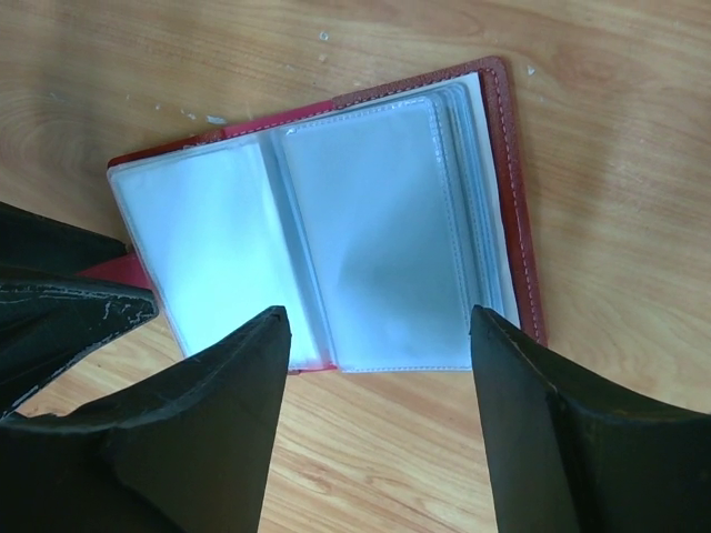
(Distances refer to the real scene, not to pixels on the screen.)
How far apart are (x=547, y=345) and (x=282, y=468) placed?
5.65 inches

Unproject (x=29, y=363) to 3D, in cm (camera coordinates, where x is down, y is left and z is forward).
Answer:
(3.4, 11.5, 17.2)

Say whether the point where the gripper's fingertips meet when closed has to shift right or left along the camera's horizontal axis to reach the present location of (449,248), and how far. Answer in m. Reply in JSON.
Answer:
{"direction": "right", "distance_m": 0.030}

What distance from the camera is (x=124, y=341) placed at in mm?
245

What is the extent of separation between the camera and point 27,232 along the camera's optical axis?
0.623 feet

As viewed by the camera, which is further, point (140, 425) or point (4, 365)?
point (4, 365)

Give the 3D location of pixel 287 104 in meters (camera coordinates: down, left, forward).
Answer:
(-0.058, 0.024, 0.173)

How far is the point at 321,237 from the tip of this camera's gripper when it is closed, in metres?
0.037

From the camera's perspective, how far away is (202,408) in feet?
0.265

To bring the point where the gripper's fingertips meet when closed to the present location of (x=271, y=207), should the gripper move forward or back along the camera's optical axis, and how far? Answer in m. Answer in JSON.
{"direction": "forward", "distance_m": 0.026}

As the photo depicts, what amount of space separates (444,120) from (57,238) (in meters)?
0.161

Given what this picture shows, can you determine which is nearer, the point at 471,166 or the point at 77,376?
the point at 471,166

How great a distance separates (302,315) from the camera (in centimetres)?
18.7

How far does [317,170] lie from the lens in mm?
162

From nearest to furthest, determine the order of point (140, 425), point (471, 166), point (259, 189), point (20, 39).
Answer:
point (140, 425) < point (471, 166) < point (259, 189) < point (20, 39)

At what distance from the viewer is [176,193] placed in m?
0.184

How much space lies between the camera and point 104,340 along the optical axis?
18.8 centimetres

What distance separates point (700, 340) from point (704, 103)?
7.5 cm

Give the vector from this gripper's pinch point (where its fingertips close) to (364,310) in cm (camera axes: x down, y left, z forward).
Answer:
(-0.1, -0.2, 2.5)

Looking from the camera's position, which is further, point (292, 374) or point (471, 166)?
point (292, 374)

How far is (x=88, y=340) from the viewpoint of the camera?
0.183 metres

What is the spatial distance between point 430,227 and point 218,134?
0.301 ft

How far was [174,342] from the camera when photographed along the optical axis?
234mm

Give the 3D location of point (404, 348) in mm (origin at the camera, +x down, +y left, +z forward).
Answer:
(30, -18, 174)

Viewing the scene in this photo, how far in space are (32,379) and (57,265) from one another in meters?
0.052

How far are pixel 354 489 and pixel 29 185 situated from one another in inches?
8.26

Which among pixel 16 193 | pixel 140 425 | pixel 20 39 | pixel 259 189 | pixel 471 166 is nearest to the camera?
pixel 140 425
